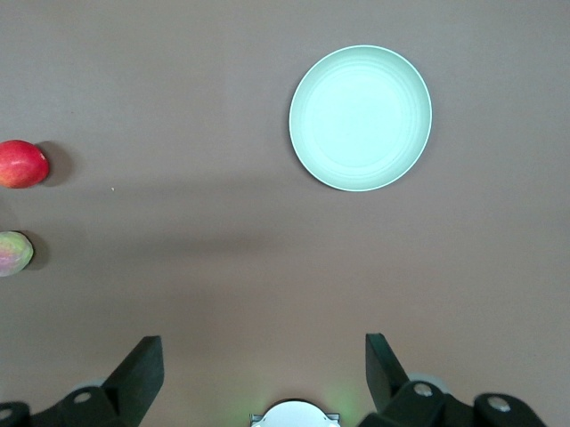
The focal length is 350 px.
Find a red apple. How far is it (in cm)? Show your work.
Location: (24, 166)
Endpoints: (24, 141), (24, 187)
Apparent size = 187 - 141 = 46 px
Physical size ~ 7.3 cm
Depth = focal length * physical size / apparent size = 350 * 7.3 / 46 = 55.5 cm
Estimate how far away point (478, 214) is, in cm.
59.0
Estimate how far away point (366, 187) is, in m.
0.569
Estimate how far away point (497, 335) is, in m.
0.646
